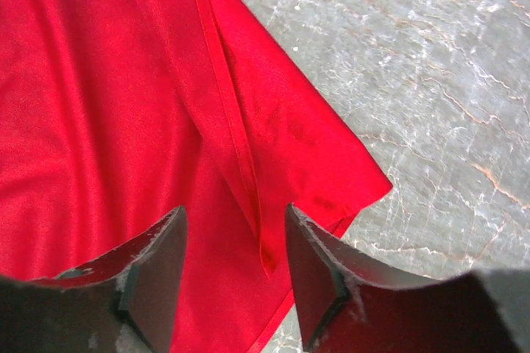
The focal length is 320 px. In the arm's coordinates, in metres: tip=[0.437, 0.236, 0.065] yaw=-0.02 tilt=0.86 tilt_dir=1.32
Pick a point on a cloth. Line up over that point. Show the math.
Cloth: pixel (122, 109)
Going straight down, the gripper lands at: (214, 200)
Offset right in the image: about -0.053 m
Offset up in the image: about 0.054 m
Image right, in the arm's axes = (cos(yaw), sin(yaw)) = (cos(-0.02), sin(-0.02)) = (1.000, -0.020)
Image up, in the arm's axes = (-sin(yaw), cos(yaw)) = (0.020, 1.000)
Move = offset right * image right + offset up * image up = -0.053 * (1.000, -0.020) + 0.054 * (0.020, 1.000) = (-0.052, 0.055) m
New position = tip + move = (0.437, 0.236) + (-0.052, 0.055) = (0.385, 0.291) m
Length of the move = sqrt((-0.052)^2 + 0.055^2) = 0.076 m
Already lined up (within 0.02 m)? 0.076 >= 0.02, so no
